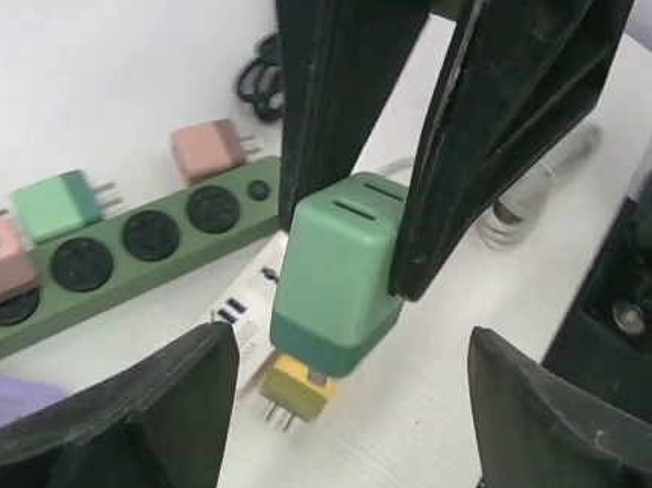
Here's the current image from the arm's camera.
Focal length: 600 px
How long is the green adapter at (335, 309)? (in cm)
5.7
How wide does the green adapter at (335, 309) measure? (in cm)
2.7
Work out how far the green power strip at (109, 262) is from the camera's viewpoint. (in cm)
36.7
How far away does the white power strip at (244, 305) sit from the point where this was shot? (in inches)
15.0
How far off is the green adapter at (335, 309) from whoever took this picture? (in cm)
15.0
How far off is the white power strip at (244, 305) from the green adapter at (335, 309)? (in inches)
9.6
